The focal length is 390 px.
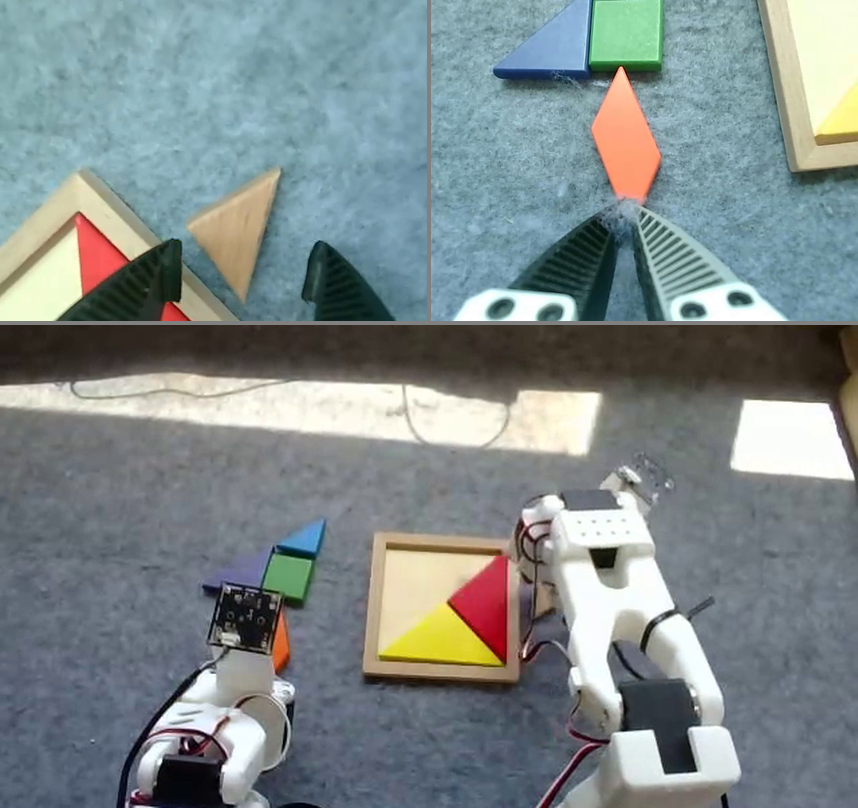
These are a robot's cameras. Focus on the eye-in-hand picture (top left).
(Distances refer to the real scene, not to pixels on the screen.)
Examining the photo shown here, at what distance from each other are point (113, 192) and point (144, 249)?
0.072 feet

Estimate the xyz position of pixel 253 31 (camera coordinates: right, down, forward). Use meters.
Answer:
(0.012, -0.038, 0.116)

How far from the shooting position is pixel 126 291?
97mm

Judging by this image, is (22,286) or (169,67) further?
(22,286)

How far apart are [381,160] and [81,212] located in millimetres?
98

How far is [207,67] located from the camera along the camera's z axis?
12.0 cm

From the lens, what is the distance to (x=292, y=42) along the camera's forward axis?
0.12m

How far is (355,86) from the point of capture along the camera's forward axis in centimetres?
11.6

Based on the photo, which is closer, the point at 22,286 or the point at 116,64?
the point at 116,64

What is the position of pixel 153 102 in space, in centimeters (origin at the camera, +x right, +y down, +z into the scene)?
(-1.9, -1.9, 12.5)

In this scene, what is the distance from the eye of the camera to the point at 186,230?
135 mm

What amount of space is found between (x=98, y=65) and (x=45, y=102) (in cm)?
2.3

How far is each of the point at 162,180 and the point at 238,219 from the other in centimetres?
2.9

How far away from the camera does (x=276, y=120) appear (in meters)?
0.12

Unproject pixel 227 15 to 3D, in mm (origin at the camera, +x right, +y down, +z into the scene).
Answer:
(4, -42, 116)

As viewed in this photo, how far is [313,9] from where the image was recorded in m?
0.11

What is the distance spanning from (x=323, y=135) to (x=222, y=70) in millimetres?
37

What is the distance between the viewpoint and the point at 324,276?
0.10 meters

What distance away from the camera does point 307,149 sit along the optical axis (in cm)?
12.2

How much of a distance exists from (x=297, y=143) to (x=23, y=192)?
98 mm

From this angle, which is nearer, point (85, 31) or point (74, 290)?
point (85, 31)
